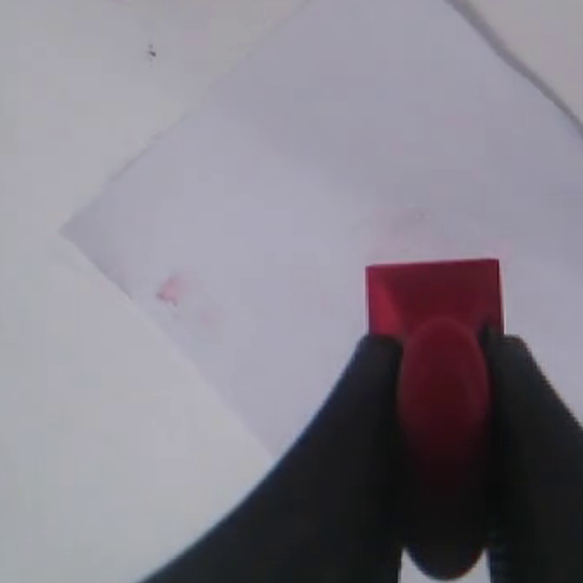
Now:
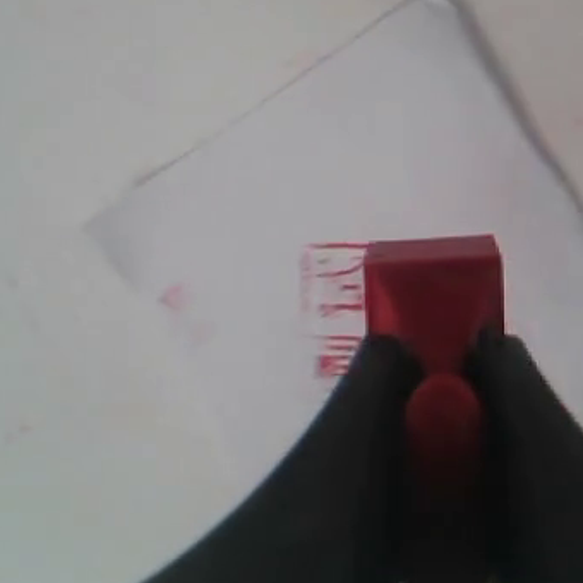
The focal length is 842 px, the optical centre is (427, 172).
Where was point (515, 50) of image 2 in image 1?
[371, 118]
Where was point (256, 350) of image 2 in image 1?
[120, 436]
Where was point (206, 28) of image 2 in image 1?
[62, 110]
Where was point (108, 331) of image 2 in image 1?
out of view
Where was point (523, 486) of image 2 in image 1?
on the gripper
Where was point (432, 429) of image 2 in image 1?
moved
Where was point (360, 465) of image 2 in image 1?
on the gripper
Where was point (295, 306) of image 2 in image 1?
[162, 384]
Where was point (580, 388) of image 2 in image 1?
hidden
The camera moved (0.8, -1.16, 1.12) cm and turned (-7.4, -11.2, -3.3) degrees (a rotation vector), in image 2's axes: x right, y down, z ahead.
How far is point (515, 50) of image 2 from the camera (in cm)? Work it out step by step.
In image 1: (371, 118)
Lens distortion: small
Corrected for the turn = (371, 118) rotated by (7.4, 11.2, 3.3) degrees = (543, 8)
Parallax in y = 8 - 50 = -42 px
Pixels from centre = 8 - 172 = -164 px
Depth = (focal length × move down - pixels from centre × move ahead) / parallax = (842 × (-1.16) - (-164) × 1.12) / (-42) = (-976.72 - (-183.68)) / (-42) = -793.04 / (-42) = 18.9 cm
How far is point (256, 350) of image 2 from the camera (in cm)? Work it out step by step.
In image 1: (120, 436)
Lens distortion: small
Corrected for the turn = (120, 436) rotated by (7.4, 11.2, 3.3) degrees = (292, 298)
Parallax in y = 298 - 350 = -52 px
Pixels from centre = 298 - 172 = 126 px
Depth = (focal length × move down - pixels from centre × move ahead) / parallax = (842 × (-1.16) - 126 × 1.12) / (-52) = (-976.72 - 141.12) / (-52) = -1117.84 / (-52) = 21.5 cm
